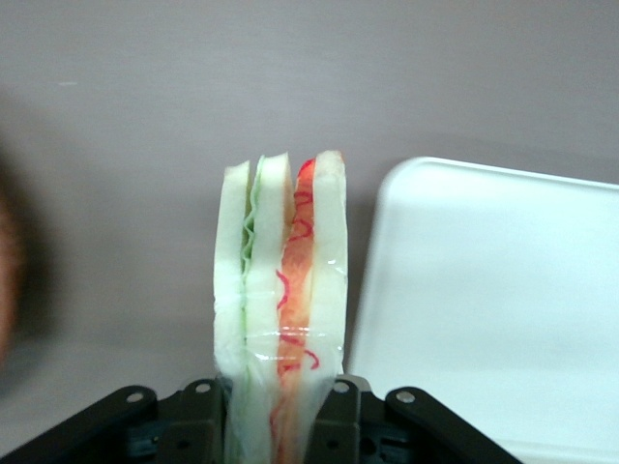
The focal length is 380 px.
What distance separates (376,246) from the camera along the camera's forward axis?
0.302 m

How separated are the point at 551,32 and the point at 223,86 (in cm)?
24.3

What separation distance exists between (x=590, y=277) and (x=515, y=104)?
16.0cm

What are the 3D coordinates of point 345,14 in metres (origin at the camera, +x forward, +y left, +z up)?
(0.267, -0.024, 0.160)

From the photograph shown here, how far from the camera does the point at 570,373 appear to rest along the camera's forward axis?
33.6 centimetres

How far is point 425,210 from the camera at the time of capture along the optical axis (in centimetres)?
29.7

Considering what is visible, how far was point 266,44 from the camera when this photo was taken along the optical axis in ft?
0.885

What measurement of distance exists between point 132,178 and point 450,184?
0.247 meters

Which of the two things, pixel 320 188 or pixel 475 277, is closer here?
pixel 320 188

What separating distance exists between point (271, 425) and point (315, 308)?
36 mm

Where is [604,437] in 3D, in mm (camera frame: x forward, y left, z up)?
(353, -274, -188)

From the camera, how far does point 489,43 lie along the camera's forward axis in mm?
273

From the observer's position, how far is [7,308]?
25.4 centimetres

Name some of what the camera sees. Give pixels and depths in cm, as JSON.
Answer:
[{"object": "sandwich", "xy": [280, 309], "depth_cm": 11.9}]

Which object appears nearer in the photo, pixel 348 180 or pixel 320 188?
pixel 320 188

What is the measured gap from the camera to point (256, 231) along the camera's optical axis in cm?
13.0

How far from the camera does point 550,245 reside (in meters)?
0.307

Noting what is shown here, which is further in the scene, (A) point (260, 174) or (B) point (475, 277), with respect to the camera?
(B) point (475, 277)
